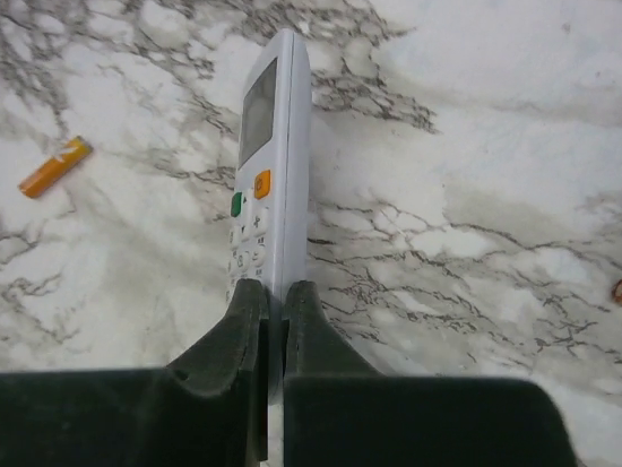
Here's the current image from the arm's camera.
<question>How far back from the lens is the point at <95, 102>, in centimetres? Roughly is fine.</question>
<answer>Approx. 25 cm.</answer>
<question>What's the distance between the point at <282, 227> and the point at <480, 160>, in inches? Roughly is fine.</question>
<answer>Approx. 4 in.</answer>
